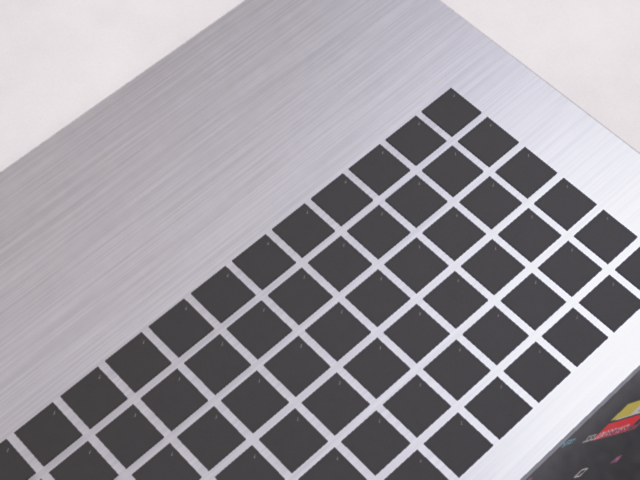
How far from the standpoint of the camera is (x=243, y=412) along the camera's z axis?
440 mm

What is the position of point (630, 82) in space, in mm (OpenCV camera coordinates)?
(122, -62, 525)

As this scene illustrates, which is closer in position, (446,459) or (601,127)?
(446,459)

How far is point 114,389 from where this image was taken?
44.5 cm

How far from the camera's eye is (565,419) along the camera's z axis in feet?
1.436

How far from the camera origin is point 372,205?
1.582 feet

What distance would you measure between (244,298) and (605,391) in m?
0.126

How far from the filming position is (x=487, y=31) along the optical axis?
0.539 m

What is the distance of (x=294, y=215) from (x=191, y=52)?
87 mm

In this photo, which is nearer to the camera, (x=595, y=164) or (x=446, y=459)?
(x=446, y=459)

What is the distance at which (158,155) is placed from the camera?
495 mm

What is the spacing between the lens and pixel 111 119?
0.504m

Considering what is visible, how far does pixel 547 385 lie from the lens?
443 millimetres

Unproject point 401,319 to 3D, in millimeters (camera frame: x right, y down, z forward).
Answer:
(28, 27, 457)

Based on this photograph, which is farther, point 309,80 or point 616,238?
point 309,80

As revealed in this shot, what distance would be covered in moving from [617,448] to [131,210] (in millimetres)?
202

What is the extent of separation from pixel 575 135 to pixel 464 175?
0.046 meters

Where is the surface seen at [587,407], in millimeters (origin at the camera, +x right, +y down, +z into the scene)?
(88, 55, 440)

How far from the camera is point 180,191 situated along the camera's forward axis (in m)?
0.487

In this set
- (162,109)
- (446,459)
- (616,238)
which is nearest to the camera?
(446,459)

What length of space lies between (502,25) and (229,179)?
136 millimetres

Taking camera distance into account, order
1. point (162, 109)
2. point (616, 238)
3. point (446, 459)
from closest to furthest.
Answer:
point (446, 459), point (616, 238), point (162, 109)

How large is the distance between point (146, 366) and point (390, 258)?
0.093 metres
